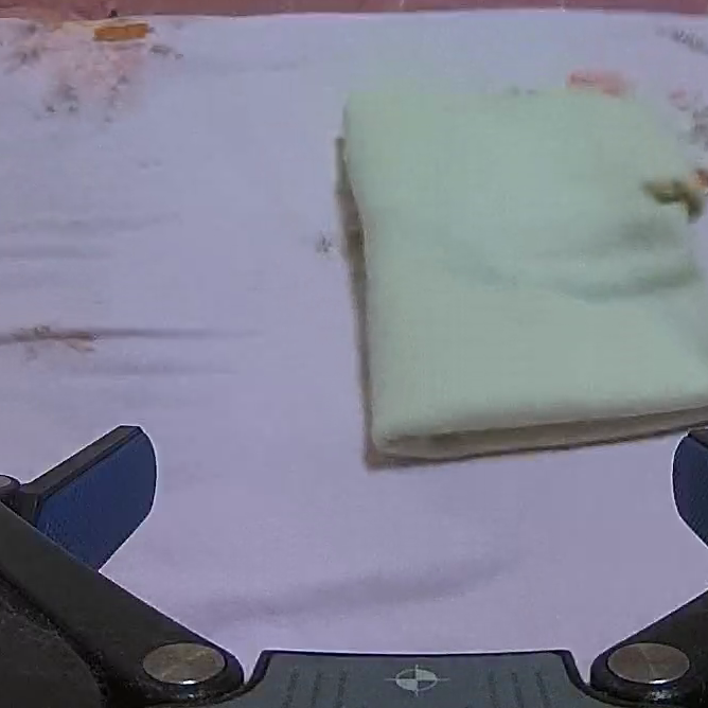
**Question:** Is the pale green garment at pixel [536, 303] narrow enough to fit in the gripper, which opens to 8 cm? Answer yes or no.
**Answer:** no

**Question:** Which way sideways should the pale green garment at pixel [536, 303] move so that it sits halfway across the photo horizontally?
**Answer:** left

